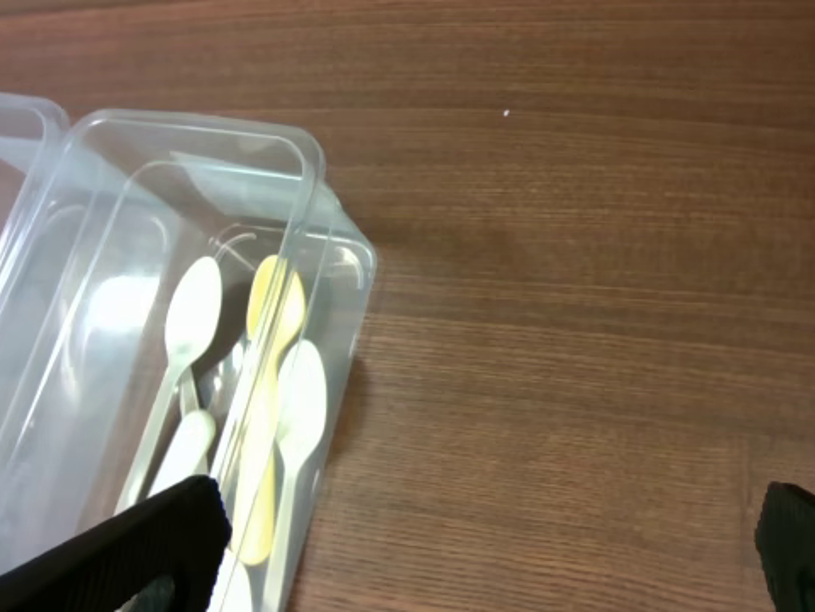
So is the spoon located at (x=196, y=300) left of the fingers, or right of them? -> Left
how much to move the arm left or right and up or down so it lines up with the container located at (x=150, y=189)
I need it in millimetres. Roughly is fine. -> 183 millimeters to the left; 6 millimeters up
Is the yellow utensil further left than the gripper is? -> Yes
Given the gripper's current pointing direction, how far ahead of the fingertips is the yellow utensil in millimetres? Roughly is fine. -> 143 millimeters
